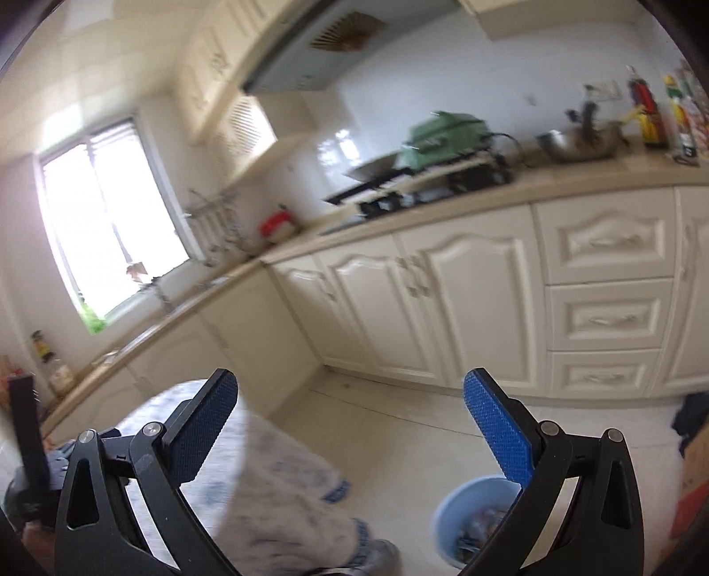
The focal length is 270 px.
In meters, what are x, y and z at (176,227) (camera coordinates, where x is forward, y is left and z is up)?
(1.620, 1.210, 0.442)

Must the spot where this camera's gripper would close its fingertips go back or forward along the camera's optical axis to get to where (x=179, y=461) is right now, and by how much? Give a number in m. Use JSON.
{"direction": "back", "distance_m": 0.070}

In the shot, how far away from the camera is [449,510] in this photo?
0.456 meters

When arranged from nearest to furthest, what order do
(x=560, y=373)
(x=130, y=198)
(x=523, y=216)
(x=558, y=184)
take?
1. (x=558, y=184)
2. (x=523, y=216)
3. (x=560, y=373)
4. (x=130, y=198)

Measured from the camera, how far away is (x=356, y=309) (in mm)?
1111

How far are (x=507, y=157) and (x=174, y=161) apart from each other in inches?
78.96

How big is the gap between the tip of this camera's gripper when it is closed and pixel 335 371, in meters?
1.527

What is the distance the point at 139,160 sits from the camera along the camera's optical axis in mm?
1395

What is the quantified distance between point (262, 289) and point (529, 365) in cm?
122.9

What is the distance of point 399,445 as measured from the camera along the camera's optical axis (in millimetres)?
948

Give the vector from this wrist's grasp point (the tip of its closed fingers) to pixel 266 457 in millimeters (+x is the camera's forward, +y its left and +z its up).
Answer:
(191, 115, -198)

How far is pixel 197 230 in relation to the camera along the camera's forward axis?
1.630 m

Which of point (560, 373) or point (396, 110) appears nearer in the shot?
point (560, 373)

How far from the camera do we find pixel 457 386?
98.9 centimetres

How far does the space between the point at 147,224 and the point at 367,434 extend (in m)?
1.879

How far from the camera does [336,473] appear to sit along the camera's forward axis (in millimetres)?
476

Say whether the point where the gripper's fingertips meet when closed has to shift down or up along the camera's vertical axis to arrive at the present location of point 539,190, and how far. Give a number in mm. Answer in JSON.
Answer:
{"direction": "up", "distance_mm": 261}

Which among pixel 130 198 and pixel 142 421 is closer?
pixel 142 421

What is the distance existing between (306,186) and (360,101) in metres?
0.704

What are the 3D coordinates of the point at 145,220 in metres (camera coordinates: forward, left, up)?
(1.469, 1.410, 0.488)

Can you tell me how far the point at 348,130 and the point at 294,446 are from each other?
1415mm

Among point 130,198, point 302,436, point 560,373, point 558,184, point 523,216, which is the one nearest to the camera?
point 558,184

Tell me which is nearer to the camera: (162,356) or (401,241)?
(401,241)

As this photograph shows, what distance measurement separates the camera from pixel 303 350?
1.502m

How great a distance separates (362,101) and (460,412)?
1491 millimetres

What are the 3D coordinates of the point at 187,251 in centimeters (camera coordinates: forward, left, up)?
(168.5, 114.0, 27.4)

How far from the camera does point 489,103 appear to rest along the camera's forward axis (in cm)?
78.3
